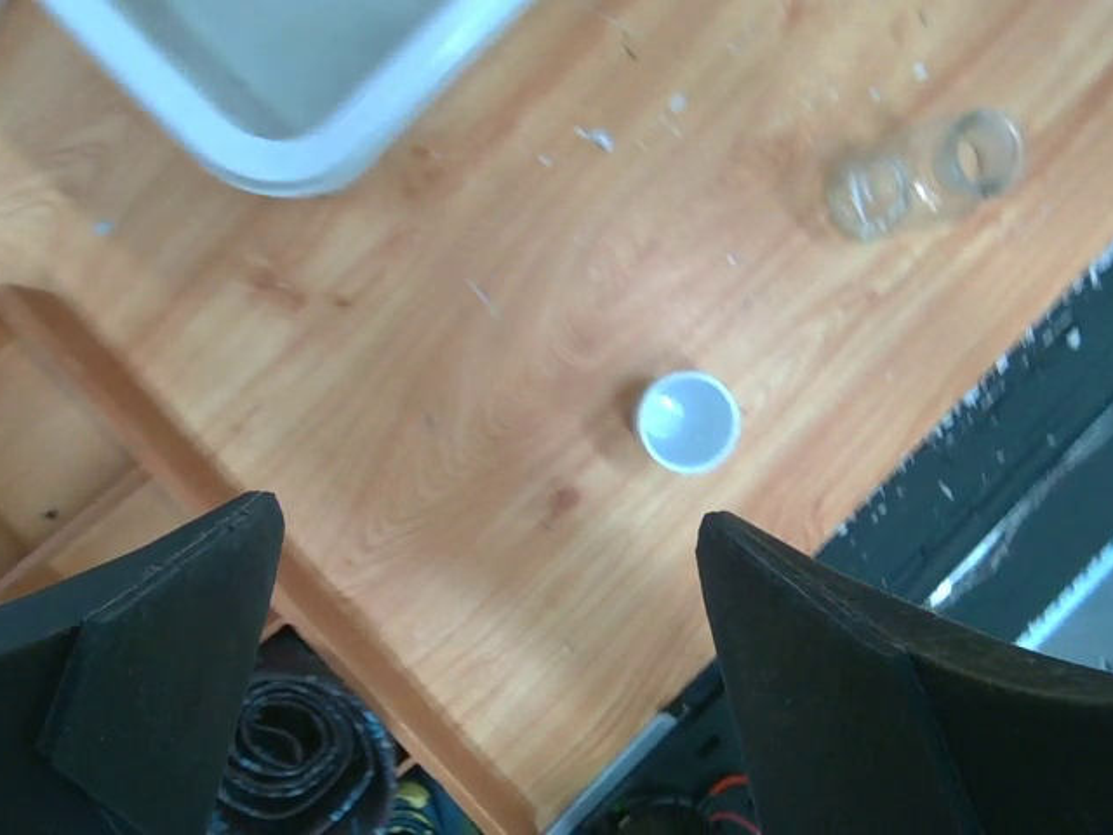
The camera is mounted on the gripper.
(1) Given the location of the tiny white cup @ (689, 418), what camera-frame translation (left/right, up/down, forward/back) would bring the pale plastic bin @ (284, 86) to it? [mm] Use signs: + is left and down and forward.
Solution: [-184, +149, +9]
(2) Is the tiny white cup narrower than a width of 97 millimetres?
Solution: Yes.
